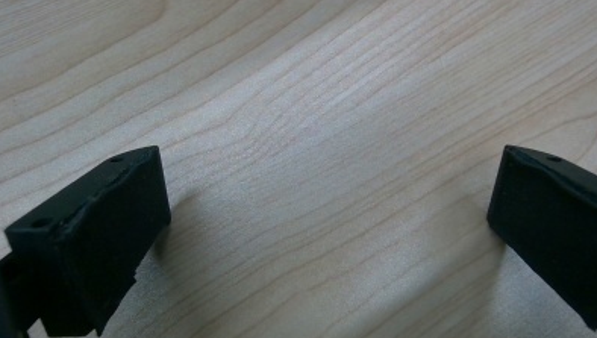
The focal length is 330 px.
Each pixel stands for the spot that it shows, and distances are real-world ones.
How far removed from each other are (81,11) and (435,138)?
0.139 m

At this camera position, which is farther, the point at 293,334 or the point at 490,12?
the point at 490,12

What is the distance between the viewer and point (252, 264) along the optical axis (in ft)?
0.298

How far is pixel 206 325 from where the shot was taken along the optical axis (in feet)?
0.280

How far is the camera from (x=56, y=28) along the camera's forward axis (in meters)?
0.124

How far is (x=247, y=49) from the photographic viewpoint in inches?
4.67

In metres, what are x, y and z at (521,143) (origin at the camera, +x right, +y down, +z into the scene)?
(0.072, -0.008, 0.104)

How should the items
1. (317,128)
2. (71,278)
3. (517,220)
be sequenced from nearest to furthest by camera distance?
(71,278)
(517,220)
(317,128)

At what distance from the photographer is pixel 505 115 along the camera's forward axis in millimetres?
107

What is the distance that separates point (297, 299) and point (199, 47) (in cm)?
9.2

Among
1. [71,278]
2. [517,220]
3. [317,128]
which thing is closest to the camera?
[71,278]

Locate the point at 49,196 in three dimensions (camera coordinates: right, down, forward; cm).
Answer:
(-7.4, 0.8, 9.9)

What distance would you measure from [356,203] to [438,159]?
3.0 cm

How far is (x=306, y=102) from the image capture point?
0.361 feet

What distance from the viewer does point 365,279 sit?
0.089m

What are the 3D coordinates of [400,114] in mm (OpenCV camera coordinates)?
(34, -18, 108)

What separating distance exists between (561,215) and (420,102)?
0.057m

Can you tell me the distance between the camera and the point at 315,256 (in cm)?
9.1

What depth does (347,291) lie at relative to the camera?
0.287 ft

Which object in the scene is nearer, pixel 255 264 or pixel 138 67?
pixel 255 264

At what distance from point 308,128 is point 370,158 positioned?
0.022 m
